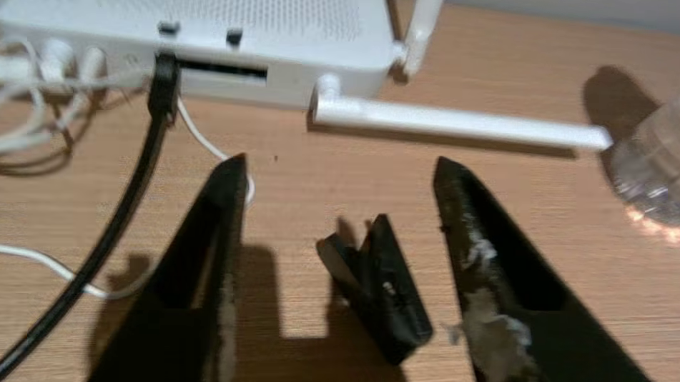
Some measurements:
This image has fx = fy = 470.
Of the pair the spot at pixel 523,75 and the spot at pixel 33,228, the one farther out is the spot at pixel 523,75.
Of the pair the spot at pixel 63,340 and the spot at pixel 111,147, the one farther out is the spot at pixel 111,147.
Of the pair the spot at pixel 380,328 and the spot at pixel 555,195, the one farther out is the spot at pixel 555,195.
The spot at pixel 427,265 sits 22 cm from the camera.
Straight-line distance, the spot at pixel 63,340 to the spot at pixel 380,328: 12 cm.
